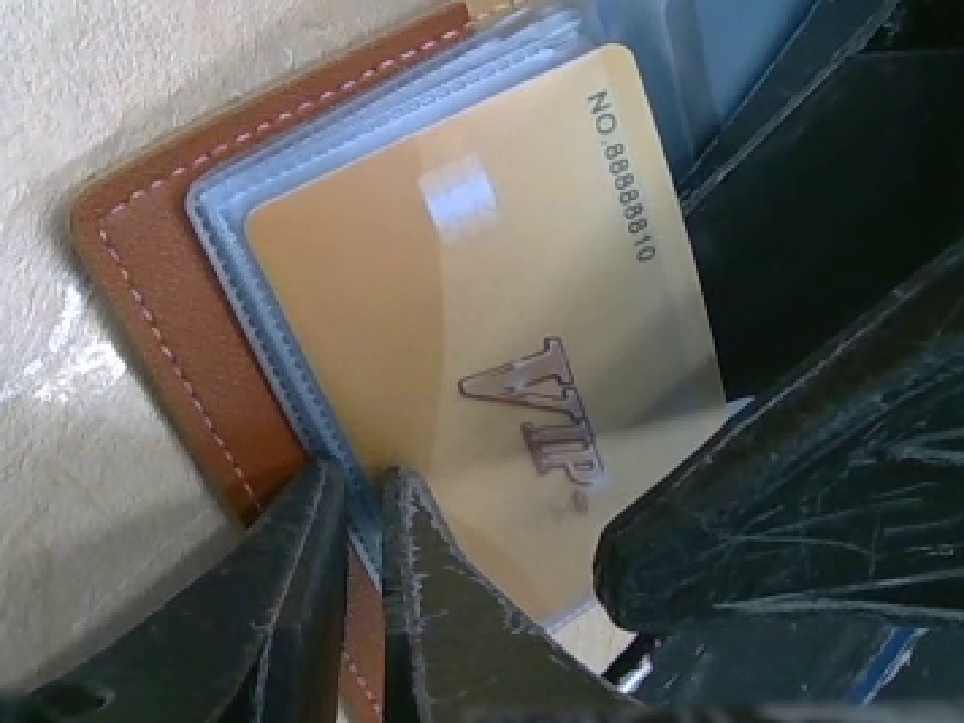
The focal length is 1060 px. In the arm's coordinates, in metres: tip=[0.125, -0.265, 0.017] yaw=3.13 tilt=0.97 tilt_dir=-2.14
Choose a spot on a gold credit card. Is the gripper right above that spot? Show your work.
Gold credit card: at (488, 288)
Going straight down, the gripper lands at: (331, 482)
Gap right in the picture ≈ 0.008 m
Gap up in the picture ≈ 0.029 m
Picture right, in the arm's axes = (cos(yaw), sin(yaw)) = (cos(3.13), sin(3.13)) = (-1.000, 0.012)
Picture up, in the arm's axes = (-sin(yaw), cos(yaw)) = (-0.012, -1.000)
Move = gap right × picture right + gap up × picture up = 0.008 × (-1.000, 0.012) + 0.029 × (-0.012, -1.000) = (-0.008, -0.029) m
New position = tip + move = (0.125, -0.265) + (-0.008, -0.029) = (0.117, -0.294) m
Length of the move = √((-0.008)² + (-0.029)²) = 0.030 m
Lined up (within 0.02 m)? 0.030 ≥ 0.02, so no
